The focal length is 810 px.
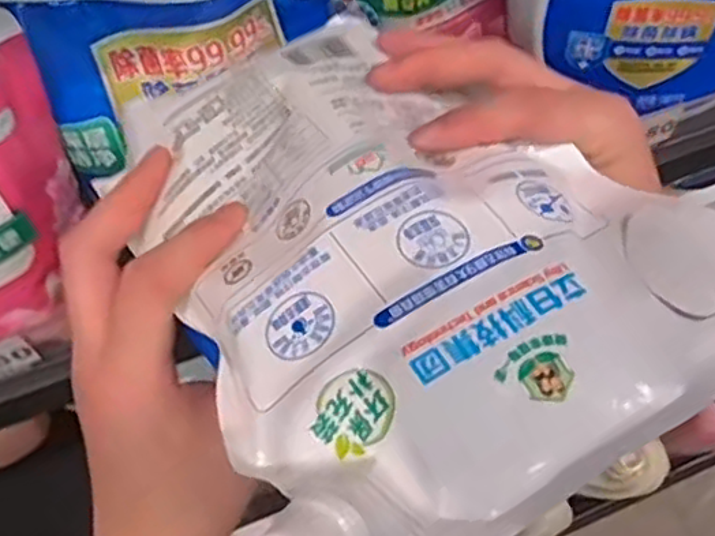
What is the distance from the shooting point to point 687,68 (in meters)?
0.46

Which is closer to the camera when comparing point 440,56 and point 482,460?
point 482,460

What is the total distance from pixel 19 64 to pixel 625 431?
0.28m

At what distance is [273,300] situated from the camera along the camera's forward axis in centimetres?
28.0

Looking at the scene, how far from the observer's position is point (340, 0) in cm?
44.3

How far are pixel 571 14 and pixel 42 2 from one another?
258mm

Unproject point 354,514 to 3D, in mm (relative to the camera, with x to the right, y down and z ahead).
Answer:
(-1, 66, 215)

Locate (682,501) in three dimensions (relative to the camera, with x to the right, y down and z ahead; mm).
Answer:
(721, 517, 1733)

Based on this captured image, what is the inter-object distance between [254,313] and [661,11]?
284 millimetres

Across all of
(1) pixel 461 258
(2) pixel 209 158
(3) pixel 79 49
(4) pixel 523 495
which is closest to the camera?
(4) pixel 523 495

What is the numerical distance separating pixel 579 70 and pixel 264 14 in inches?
7.17

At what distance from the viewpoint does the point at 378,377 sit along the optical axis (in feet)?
0.82

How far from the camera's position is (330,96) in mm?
333

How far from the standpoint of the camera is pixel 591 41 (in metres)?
0.44

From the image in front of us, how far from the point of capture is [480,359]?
249mm

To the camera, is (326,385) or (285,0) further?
(285,0)

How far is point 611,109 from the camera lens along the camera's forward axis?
34.2 cm

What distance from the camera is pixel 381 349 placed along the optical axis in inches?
10.00

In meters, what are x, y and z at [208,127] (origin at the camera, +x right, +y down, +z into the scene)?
(-0.062, -0.059, 0.351)

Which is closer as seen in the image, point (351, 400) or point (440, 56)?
point (351, 400)

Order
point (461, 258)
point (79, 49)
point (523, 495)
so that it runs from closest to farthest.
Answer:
point (523, 495) < point (461, 258) < point (79, 49)

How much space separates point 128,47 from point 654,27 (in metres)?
0.27

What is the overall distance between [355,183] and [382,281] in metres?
0.04
